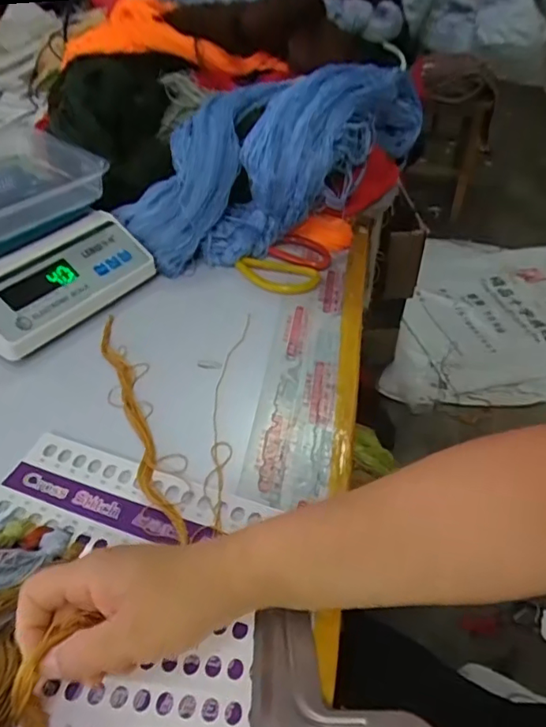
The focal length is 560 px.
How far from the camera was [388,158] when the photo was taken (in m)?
0.68

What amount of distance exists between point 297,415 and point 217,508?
0.11 m

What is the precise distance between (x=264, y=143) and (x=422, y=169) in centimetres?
126.9

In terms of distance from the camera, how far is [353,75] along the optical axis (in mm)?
605

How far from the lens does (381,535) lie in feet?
1.01

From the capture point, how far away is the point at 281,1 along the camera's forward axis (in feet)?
2.23

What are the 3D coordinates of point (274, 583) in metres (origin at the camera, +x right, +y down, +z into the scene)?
(0.001, 0.122, 0.310)

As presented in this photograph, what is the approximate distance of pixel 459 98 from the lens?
5.576 feet

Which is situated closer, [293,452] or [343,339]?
[293,452]

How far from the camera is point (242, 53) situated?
78.1cm

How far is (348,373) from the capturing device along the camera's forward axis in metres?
0.52

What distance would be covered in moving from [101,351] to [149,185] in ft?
0.70

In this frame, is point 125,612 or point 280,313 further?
point 280,313

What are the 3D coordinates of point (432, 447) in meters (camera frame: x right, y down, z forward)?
(0.349, 0.183, 1.214)

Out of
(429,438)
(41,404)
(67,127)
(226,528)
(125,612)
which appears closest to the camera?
(125,612)

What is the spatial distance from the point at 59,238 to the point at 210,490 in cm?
32.3

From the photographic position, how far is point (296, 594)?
317 millimetres

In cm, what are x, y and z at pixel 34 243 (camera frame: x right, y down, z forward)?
(-24.2, -12.2, 56.3)

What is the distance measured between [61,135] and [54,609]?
514mm

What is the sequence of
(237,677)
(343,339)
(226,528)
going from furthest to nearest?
(343,339) → (226,528) → (237,677)

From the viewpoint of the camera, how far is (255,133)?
1.994 ft

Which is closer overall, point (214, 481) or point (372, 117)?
point (214, 481)

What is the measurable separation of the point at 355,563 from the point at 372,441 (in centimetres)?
54.1
